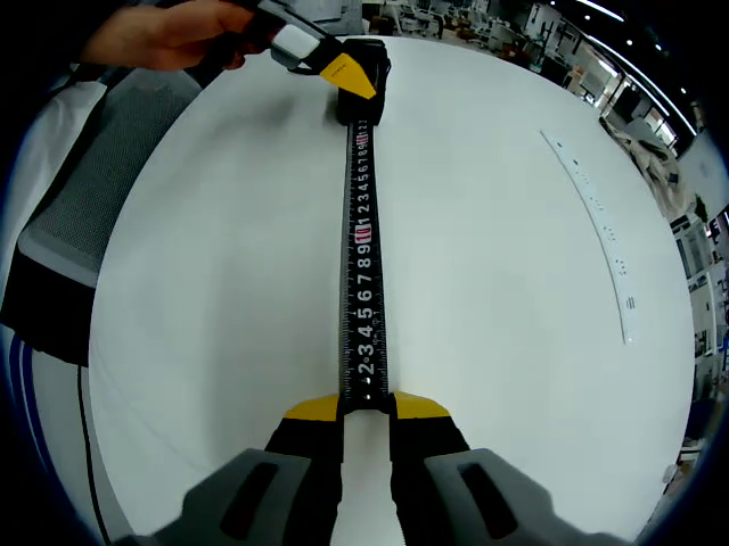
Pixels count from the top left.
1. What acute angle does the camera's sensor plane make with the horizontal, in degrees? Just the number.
21
